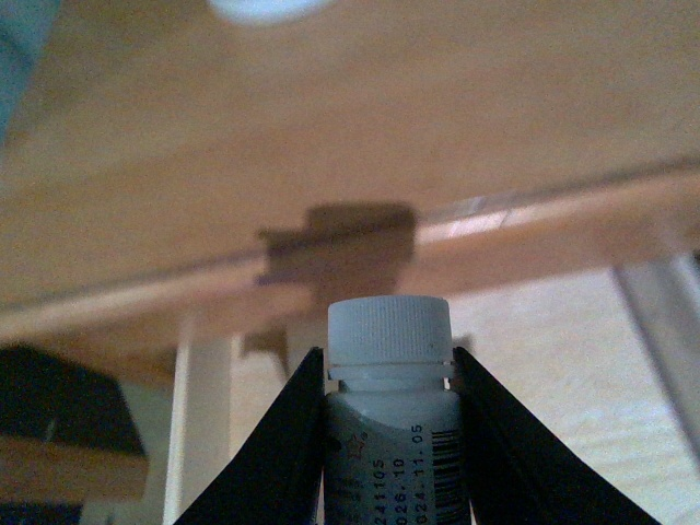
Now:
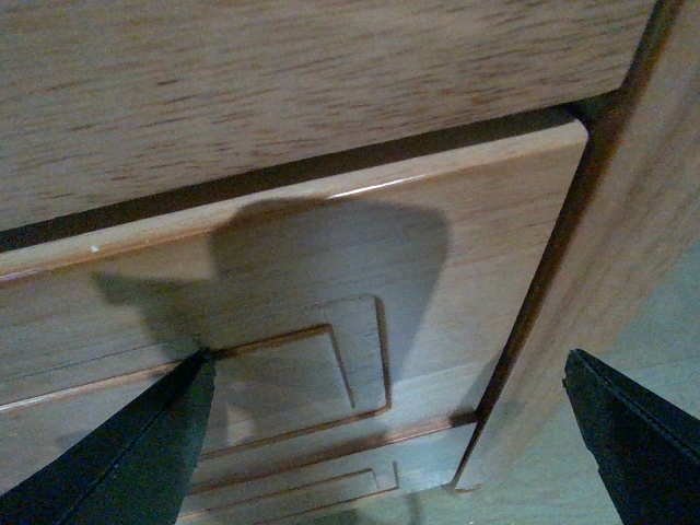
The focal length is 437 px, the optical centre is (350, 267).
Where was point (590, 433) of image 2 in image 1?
on the gripper
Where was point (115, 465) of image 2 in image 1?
on the gripper
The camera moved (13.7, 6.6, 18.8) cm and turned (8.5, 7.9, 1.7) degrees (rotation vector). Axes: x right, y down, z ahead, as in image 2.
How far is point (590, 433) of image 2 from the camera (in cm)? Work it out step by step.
In image 1: it moves with the camera, so can't triangulate
Depth by eye ≈ 9.1 cm
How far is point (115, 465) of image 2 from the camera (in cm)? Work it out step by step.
In image 1: it moves with the camera, so can't triangulate
Depth by eye ≈ 6.6 cm
